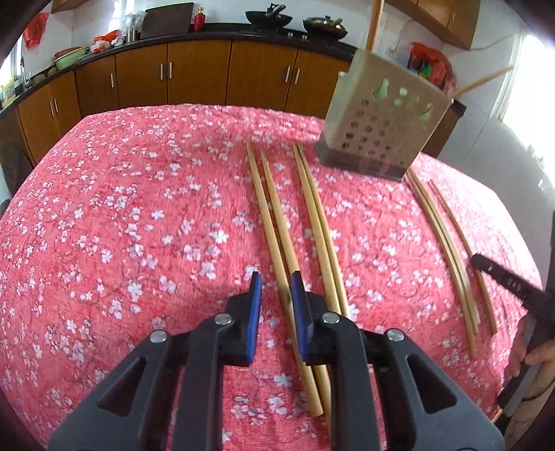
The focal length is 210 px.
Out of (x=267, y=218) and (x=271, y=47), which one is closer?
(x=267, y=218)

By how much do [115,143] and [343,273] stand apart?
304 mm

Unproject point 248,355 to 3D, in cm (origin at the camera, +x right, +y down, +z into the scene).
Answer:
(-1.0, 4.4, 6.3)

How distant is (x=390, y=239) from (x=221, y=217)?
0.506 feet

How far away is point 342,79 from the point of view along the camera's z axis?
7.12 inches

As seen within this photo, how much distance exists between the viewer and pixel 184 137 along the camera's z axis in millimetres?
229

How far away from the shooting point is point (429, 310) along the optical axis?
0.461ft

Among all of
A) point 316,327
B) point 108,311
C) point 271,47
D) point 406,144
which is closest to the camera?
point 316,327

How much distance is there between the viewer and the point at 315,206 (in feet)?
0.614

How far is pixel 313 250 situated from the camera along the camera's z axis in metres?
0.161

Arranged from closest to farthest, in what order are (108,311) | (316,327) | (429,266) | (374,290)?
(316,327) → (108,311) → (374,290) → (429,266)

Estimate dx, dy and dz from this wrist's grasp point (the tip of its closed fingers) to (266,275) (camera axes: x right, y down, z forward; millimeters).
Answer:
(-6, -2, 10)

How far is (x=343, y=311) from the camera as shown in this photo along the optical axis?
128mm

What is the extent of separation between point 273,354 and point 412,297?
0.124 meters

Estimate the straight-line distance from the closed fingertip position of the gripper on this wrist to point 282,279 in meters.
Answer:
0.008

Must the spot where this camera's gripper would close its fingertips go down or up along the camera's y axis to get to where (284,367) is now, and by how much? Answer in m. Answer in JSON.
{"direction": "down", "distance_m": 0.046}

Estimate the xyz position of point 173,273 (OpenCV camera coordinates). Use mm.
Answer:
(-68, 31, 126)

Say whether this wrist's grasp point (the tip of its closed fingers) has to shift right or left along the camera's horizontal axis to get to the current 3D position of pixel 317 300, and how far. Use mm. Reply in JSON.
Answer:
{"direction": "right", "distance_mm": 19}

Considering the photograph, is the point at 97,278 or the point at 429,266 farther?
the point at 429,266

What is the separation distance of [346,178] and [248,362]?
0.219 metres

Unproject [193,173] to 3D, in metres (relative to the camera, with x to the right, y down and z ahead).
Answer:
(-0.081, -0.051, 0.190)

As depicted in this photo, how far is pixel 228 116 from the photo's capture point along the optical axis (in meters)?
0.282

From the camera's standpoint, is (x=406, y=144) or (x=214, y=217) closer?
(x=214, y=217)

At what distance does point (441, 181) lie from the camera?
0.317 metres

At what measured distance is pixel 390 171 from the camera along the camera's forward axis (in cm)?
24.7

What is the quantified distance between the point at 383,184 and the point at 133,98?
1480mm

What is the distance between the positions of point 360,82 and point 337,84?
0.157 feet
